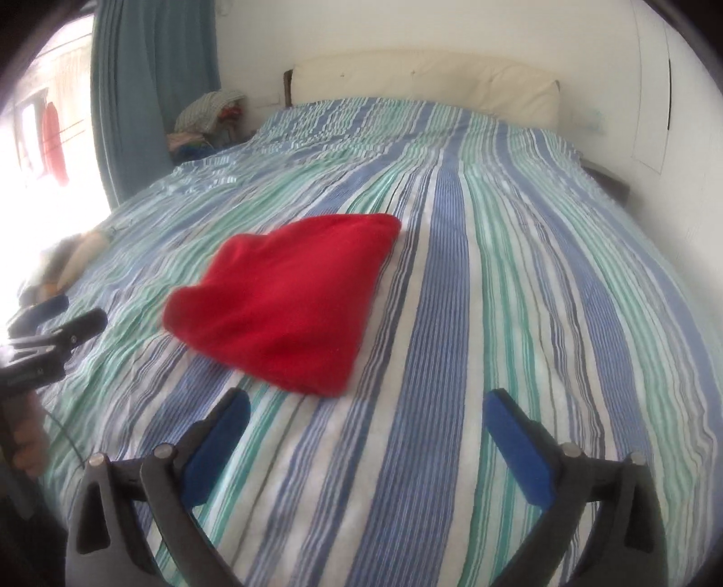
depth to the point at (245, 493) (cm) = 13.8
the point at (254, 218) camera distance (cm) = 45.9
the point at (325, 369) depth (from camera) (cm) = 20.4
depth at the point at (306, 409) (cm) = 19.1
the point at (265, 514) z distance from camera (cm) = 12.8
